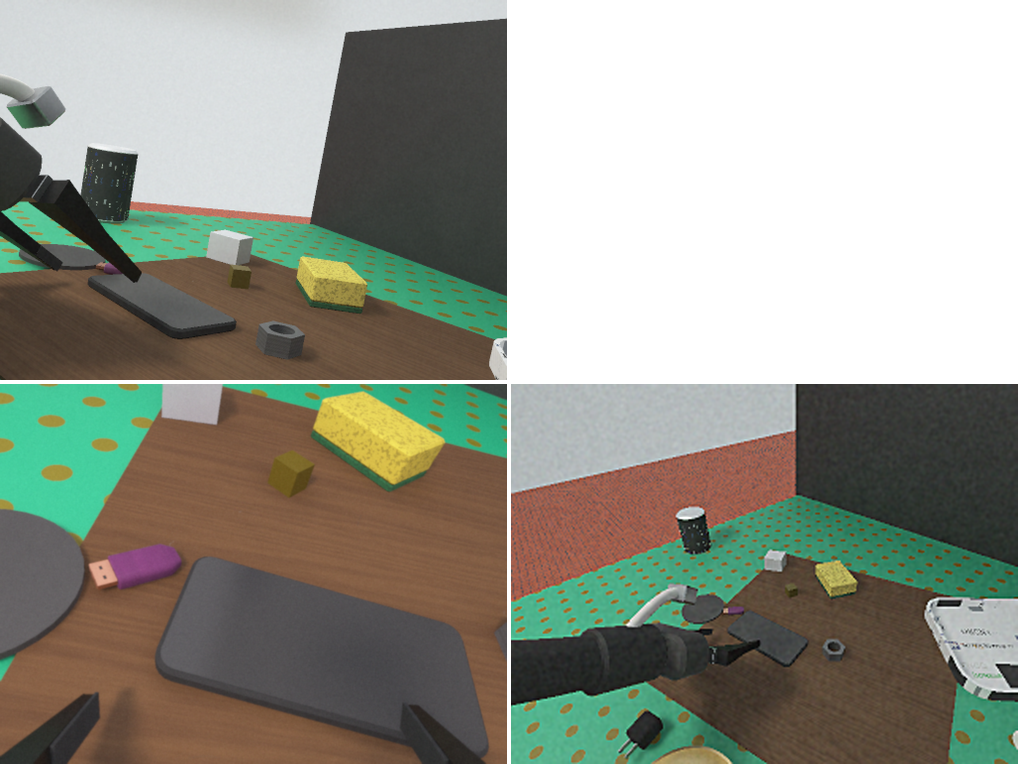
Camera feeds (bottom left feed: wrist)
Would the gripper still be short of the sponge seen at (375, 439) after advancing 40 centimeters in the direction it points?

no

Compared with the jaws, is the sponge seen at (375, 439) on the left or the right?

right

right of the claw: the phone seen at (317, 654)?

yes

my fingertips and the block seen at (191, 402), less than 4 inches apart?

no

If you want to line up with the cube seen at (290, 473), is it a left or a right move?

right

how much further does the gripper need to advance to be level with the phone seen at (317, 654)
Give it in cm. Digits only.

4.1

